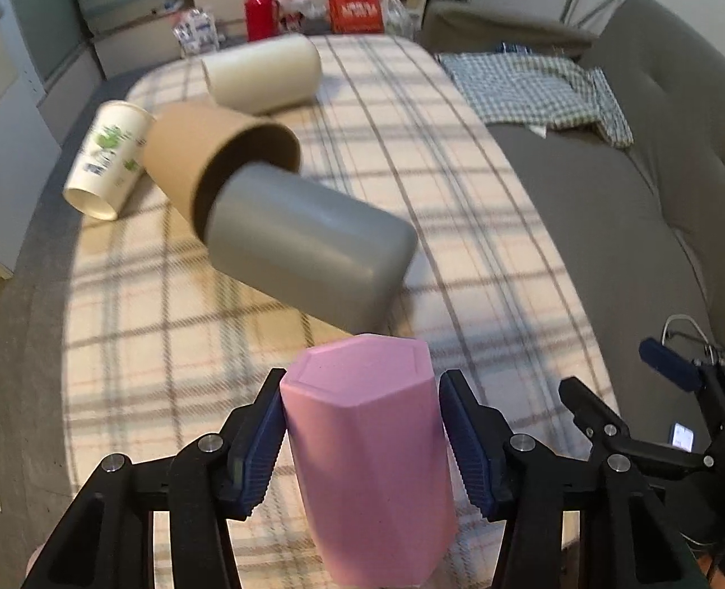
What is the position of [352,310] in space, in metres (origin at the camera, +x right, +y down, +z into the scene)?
(-0.005, 0.008, 0.166)

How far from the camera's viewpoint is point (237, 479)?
68 millimetres

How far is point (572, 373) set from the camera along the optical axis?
207mm

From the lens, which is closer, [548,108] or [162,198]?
[162,198]

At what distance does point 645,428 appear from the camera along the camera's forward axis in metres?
0.378

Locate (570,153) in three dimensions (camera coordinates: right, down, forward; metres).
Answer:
(0.460, -0.311, 0.619)

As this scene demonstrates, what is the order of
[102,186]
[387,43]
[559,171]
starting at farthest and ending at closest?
1. [559,171]
2. [387,43]
3. [102,186]

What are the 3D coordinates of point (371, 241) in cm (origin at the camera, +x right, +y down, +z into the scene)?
(0.4, -2.5, 15.9)

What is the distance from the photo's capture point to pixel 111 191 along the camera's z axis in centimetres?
20.2

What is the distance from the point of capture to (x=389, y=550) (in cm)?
9.4

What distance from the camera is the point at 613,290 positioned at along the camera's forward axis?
1.576 ft

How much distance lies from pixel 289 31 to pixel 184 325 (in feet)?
5.054

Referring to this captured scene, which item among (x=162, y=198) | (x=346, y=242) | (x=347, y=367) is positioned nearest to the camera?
(x=347, y=367)

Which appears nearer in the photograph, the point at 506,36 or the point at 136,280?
the point at 136,280

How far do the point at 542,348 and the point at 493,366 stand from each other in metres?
0.042

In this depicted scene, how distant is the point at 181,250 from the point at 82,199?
10.7 cm

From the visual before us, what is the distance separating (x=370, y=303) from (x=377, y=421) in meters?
0.075

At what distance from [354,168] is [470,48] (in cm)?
81.6

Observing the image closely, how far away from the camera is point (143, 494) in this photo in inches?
2.41

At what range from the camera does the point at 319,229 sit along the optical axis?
0.525ft

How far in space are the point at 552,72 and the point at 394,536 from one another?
99.9 cm

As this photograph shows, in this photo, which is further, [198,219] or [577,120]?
[577,120]

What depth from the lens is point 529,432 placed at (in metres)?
0.189
